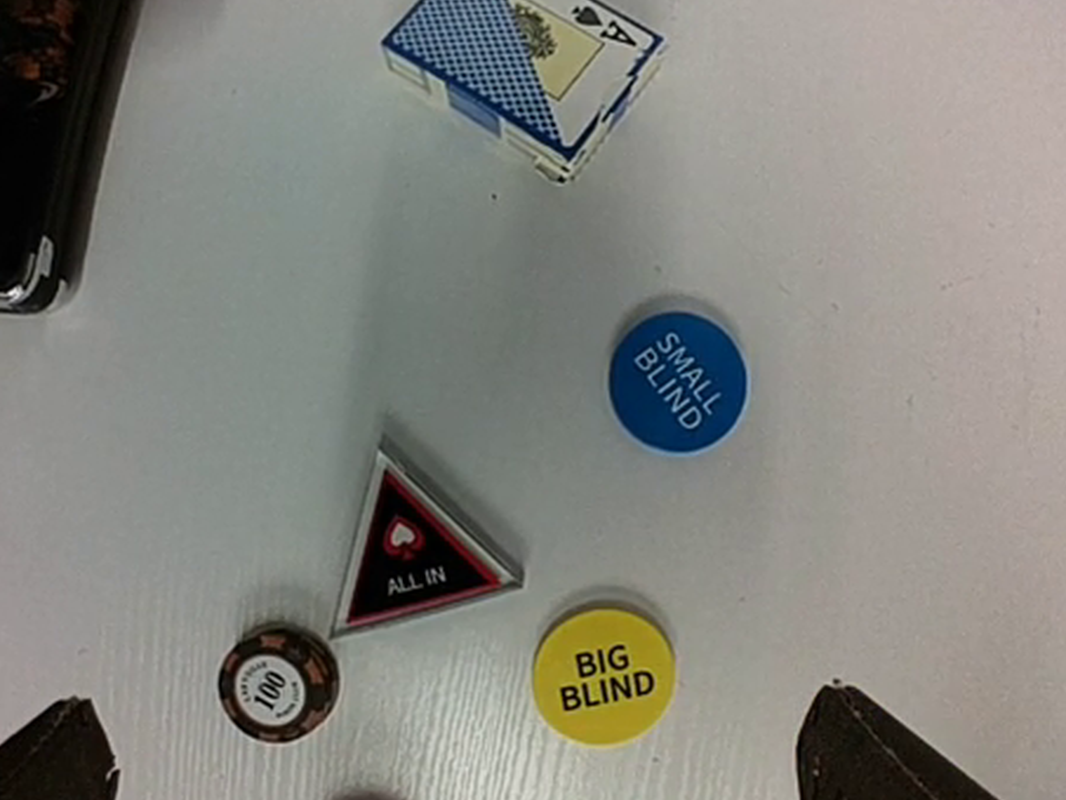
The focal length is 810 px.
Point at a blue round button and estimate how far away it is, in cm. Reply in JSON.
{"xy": [678, 380], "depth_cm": 28.0}
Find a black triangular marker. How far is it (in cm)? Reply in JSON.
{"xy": [420, 556], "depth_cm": 27.4}
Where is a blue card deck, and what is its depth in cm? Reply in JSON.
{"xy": [521, 55], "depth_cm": 29.3}
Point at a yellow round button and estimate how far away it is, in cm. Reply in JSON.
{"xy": [603, 674], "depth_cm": 26.1}
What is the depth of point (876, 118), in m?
0.297
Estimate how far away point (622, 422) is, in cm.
28.1
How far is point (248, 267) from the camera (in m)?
0.309
